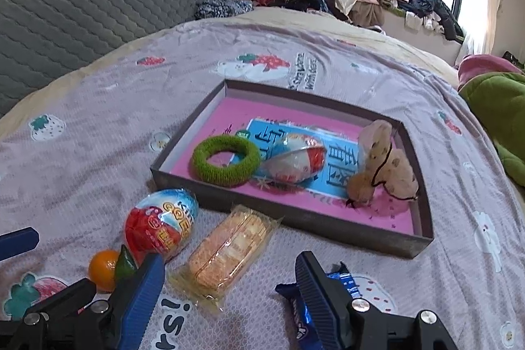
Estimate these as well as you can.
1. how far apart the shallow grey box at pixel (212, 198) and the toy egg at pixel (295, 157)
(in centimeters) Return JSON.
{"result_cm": 8.9}
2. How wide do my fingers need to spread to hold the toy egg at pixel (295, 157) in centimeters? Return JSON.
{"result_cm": 6.0}
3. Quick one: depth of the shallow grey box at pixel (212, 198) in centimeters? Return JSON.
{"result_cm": 23.9}
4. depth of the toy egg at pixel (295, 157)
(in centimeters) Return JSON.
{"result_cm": 23.3}
